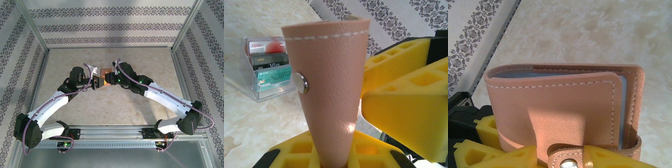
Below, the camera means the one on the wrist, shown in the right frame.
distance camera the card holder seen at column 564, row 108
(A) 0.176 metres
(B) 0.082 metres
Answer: (B)
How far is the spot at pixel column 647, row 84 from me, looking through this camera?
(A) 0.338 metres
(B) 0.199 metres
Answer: (A)
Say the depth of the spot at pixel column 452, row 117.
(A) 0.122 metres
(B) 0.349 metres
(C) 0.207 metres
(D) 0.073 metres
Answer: (A)
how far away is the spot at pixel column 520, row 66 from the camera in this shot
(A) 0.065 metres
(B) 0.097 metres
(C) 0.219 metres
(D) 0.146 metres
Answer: (B)
